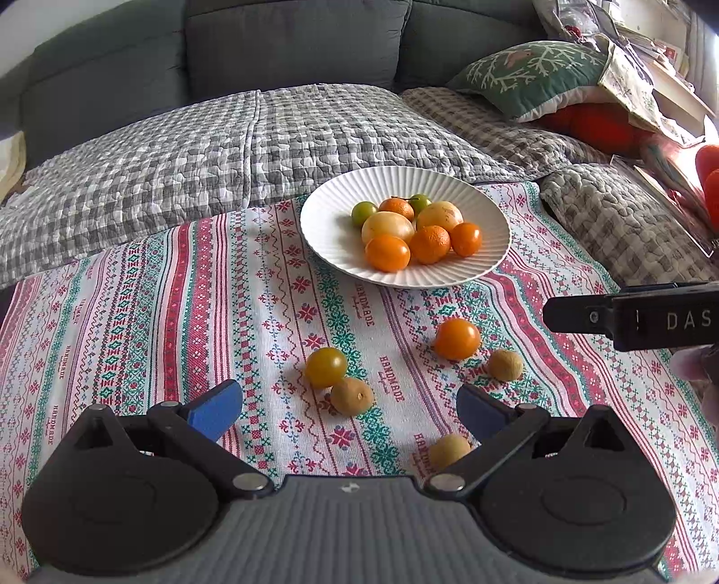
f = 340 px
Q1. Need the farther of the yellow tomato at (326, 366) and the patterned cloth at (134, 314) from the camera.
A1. Of the yellow tomato at (326, 366) and the patterned cloth at (134, 314), the more distant from the viewpoint is the patterned cloth.

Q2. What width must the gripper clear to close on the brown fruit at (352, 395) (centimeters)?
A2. The brown fruit at (352, 395) is approximately 2.7 cm in width.

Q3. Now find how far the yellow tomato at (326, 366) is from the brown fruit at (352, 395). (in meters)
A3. A straight line from the brown fruit at (352, 395) to the yellow tomato at (326, 366) would be 0.029 m long.

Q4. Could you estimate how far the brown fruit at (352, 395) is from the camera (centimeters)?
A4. In camera coordinates, the brown fruit at (352, 395) has a depth of 21.9 cm.

